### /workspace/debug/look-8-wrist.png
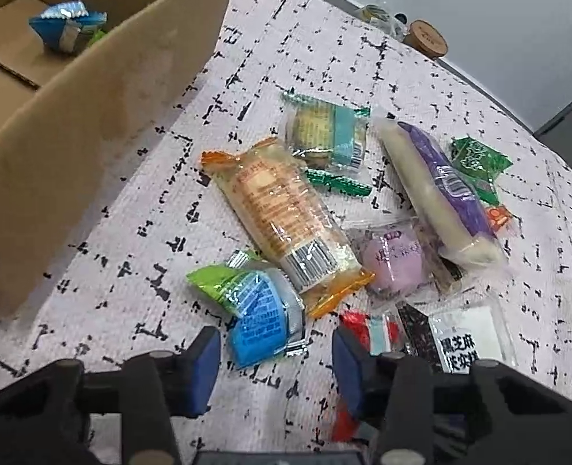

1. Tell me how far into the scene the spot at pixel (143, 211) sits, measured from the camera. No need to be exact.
It's about 8 inches away.
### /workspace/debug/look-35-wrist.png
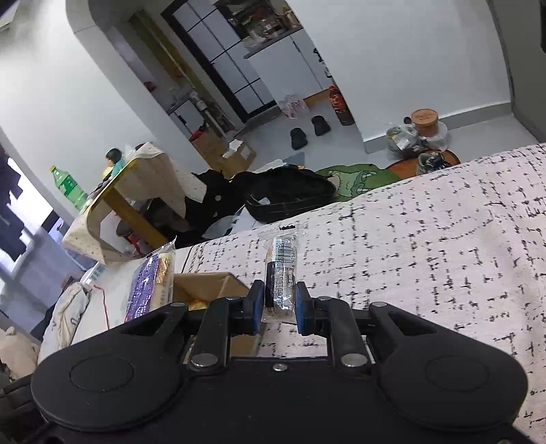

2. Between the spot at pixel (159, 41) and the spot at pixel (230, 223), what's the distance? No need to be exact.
roughly 109 inches
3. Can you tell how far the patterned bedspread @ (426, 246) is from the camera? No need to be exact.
It's 11 inches away.
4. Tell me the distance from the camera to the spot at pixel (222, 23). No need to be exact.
Roughly 86 inches from the viewpoint.
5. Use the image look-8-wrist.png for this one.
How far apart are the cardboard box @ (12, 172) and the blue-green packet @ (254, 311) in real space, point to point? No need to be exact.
Just about 4 inches.
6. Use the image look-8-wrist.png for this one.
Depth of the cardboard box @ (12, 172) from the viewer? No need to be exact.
Its depth is about 4 inches.
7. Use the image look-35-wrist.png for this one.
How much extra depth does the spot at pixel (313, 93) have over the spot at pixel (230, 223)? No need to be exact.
36 inches, approximately.
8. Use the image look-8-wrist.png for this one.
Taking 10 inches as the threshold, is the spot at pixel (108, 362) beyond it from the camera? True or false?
false
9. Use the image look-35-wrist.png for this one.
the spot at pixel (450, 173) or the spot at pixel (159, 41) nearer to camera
Should be the spot at pixel (450, 173).
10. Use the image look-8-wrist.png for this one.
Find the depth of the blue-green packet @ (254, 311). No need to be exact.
Estimated at 7 inches.
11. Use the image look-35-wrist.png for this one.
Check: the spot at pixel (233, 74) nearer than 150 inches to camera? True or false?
true
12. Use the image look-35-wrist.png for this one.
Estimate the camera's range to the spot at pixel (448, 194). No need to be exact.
Roughly 11 inches.
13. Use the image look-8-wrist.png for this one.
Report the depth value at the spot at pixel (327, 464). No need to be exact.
I'd say 2 inches.
